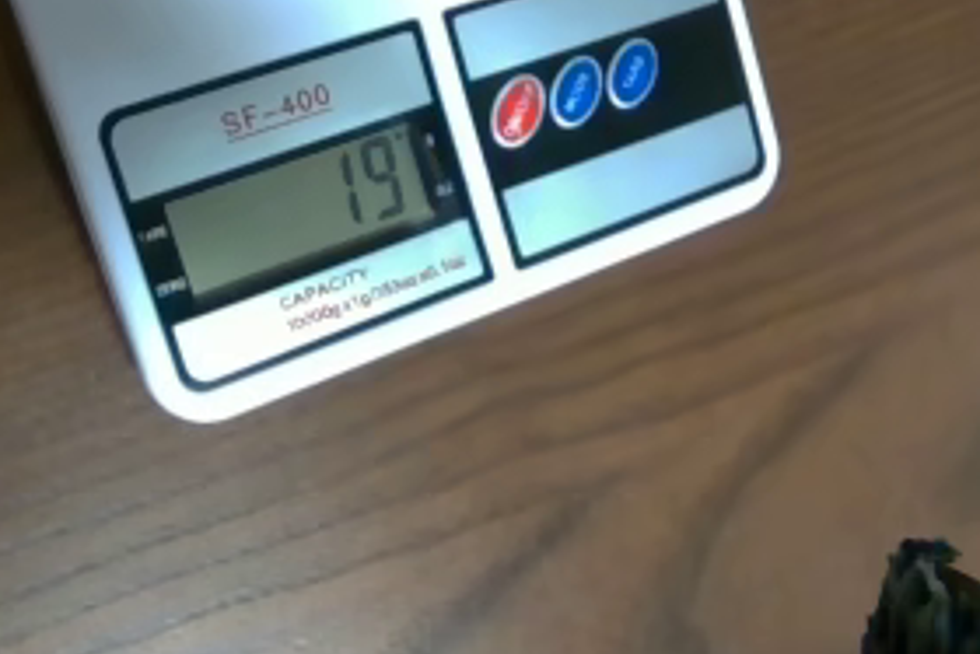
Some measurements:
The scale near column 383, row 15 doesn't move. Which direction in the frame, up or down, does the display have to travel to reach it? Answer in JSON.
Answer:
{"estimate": "up"}
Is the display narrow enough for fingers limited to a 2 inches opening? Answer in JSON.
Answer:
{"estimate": true}
